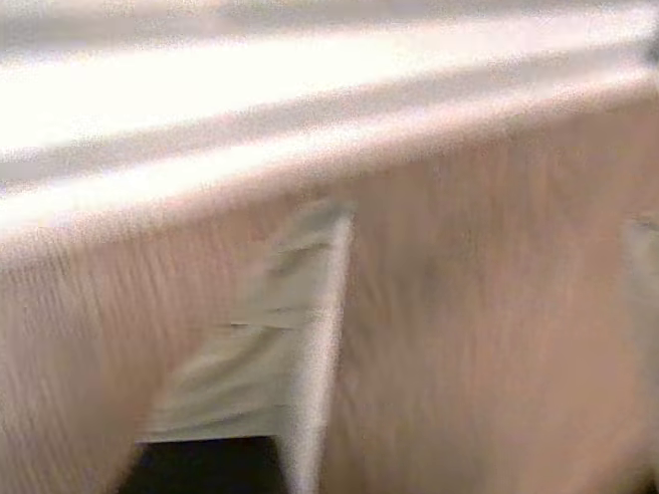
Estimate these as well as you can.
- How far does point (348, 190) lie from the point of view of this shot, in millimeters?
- 399 mm.
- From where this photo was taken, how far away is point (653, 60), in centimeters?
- 42.6 cm.
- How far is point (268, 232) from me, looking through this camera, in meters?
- 0.372 m.
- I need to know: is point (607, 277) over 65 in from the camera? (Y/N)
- N.
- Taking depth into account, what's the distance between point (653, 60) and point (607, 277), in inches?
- 14.1 in.
